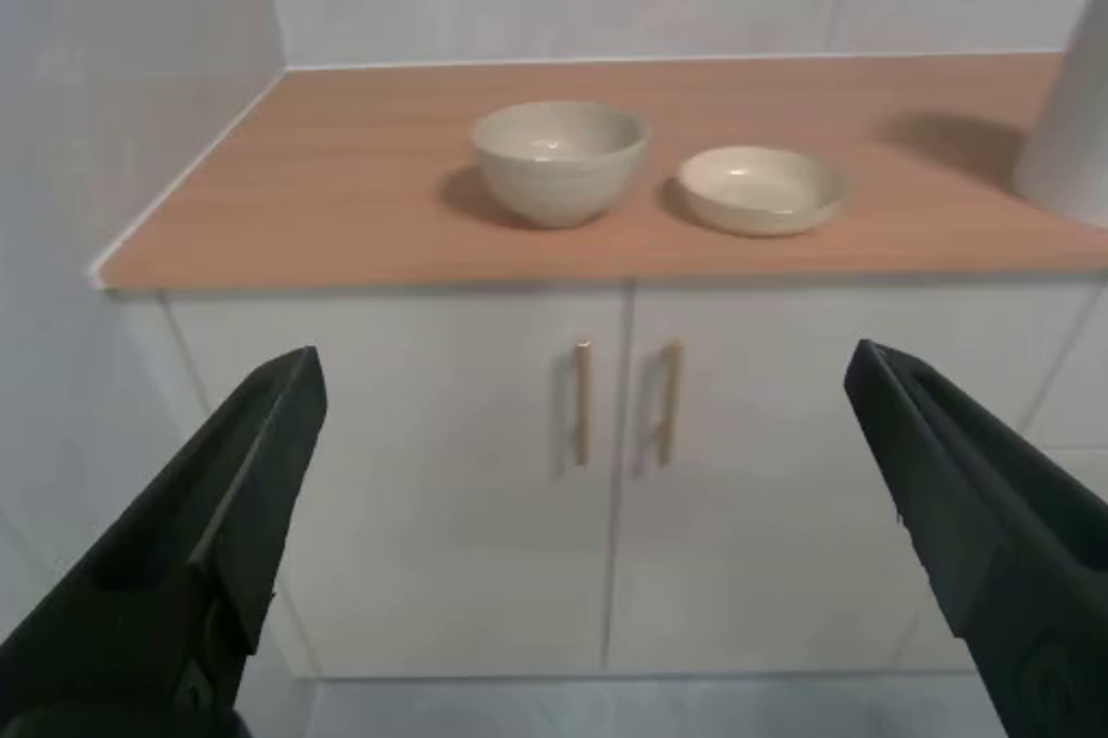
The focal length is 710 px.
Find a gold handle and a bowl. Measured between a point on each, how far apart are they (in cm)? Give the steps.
Gold handle: at (673, 349), depth ≈ 59.6 cm
Bowl: at (562, 177), depth ≈ 51.3 cm
Gap across the image ≈ 15.2 cm
Depth gap = 59.6 − 51.3 = 8.3 cm
Total distance = √(gap across the image² + depth gap²) = √(15.2² + 8.3²) = 17.3 cm
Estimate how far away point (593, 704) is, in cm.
102.6
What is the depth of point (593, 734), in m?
0.999
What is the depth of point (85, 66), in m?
0.499
